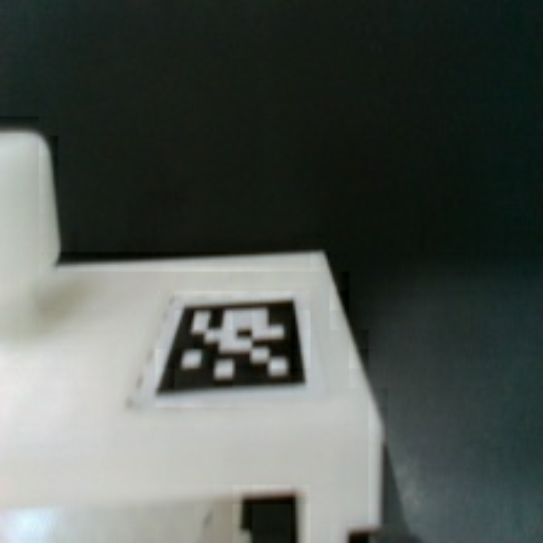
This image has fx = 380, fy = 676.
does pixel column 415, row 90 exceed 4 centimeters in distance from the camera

Yes

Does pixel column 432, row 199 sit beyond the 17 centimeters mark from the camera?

No

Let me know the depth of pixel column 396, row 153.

8.6 centimeters

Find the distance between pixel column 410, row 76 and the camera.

8.4 centimeters

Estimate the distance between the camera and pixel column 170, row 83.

8.3 centimeters

